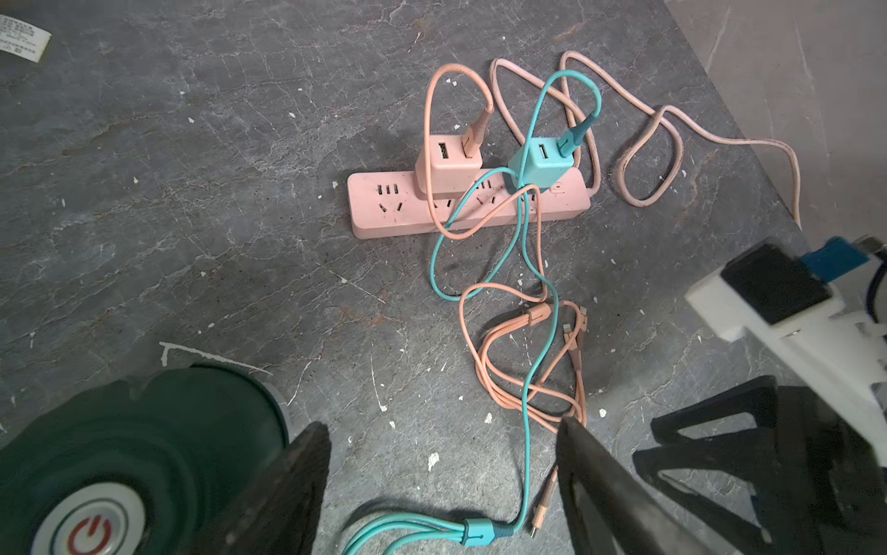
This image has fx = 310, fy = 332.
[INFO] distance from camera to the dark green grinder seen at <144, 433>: 4.0 inches
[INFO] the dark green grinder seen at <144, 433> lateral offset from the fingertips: Left by 3.8 inches
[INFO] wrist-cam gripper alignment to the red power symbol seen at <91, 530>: Left by 4.1 inches; down by 0.7 inches
